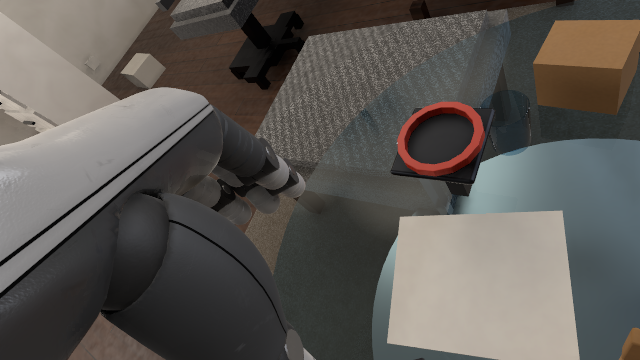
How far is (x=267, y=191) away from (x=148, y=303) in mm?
188

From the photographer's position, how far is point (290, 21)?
240.9 centimetres

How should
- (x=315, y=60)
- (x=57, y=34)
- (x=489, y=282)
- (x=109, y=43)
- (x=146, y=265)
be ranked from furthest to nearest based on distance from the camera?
(x=109, y=43)
(x=57, y=34)
(x=315, y=60)
(x=489, y=282)
(x=146, y=265)

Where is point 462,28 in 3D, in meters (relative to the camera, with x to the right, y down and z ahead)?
(0.417, -0.443, 1.094)

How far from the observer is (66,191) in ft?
0.269

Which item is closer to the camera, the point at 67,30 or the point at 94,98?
the point at 94,98

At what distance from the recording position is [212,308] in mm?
102

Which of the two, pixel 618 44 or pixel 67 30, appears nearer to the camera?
pixel 618 44

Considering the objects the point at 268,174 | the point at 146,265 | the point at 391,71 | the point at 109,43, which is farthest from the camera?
the point at 109,43

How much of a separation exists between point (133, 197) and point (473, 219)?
0.519 meters

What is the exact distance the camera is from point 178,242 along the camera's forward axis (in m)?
0.097

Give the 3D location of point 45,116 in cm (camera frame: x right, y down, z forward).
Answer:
(-207.9, -48.1, 283.4)

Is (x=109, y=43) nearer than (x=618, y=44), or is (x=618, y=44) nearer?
(x=618, y=44)

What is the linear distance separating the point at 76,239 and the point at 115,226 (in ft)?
0.034

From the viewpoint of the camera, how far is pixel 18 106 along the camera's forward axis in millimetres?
2774

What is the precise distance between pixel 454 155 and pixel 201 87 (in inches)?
105.92

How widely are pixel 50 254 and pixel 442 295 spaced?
50.8cm

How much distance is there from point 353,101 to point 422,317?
0.795 meters

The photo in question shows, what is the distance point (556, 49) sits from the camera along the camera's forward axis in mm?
509

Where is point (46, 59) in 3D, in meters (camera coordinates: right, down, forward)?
(-2.043, -0.900, 2.795)

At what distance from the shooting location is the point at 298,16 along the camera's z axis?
245.2 centimetres

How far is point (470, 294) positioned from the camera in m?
0.492

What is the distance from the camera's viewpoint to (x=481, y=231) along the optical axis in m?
0.525
